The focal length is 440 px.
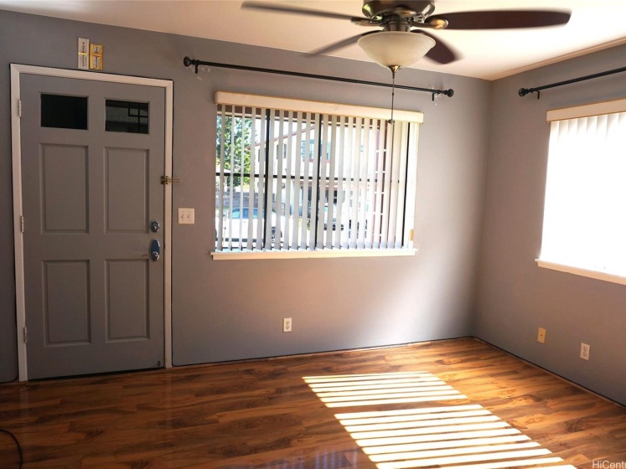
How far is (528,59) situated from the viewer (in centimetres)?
358

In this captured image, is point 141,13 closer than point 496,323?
Yes

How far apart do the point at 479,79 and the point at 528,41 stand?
1.17 meters

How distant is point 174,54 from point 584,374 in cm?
394

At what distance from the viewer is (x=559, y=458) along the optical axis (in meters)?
2.51

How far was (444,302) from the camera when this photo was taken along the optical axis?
4.37 metres

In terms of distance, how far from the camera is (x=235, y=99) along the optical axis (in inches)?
134

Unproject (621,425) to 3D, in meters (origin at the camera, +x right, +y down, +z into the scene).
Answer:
(2.00, 1.24, 2.89)

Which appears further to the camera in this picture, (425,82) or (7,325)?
(425,82)

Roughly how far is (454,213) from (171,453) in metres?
3.20

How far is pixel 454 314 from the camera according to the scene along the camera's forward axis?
14.5 feet

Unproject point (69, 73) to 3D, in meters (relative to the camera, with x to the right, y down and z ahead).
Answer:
(-1.68, -1.11, 3.03)

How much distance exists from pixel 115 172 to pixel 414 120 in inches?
100

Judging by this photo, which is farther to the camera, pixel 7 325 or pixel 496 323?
pixel 496 323

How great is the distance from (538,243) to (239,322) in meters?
2.63

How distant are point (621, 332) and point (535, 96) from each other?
79.3 inches

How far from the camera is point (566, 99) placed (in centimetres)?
355

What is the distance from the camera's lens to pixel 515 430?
9.17 ft

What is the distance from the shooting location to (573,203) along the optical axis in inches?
138

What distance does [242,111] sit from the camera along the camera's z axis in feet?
11.4

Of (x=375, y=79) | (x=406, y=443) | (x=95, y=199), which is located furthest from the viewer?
(x=375, y=79)

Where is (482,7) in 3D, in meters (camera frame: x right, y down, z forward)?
(0.98, -1.32, 2.57)

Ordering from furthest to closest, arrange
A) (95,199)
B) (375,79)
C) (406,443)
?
(375,79) > (95,199) > (406,443)
